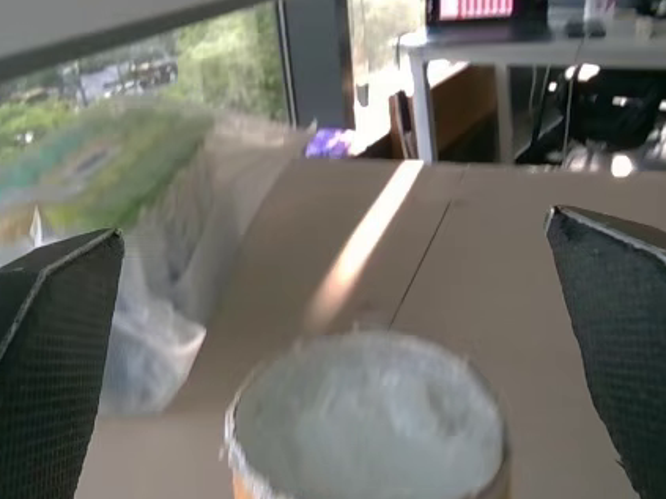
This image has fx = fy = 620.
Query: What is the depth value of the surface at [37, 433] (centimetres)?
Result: 6.6 centimetres.
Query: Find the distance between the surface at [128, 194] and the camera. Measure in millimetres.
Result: 354 millimetres.
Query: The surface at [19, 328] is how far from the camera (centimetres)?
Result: 6.4 centimetres.
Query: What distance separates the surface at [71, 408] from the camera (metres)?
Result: 0.074 metres.
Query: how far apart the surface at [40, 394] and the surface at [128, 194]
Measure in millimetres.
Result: 303 millimetres.
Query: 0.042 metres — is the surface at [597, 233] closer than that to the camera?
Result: No.
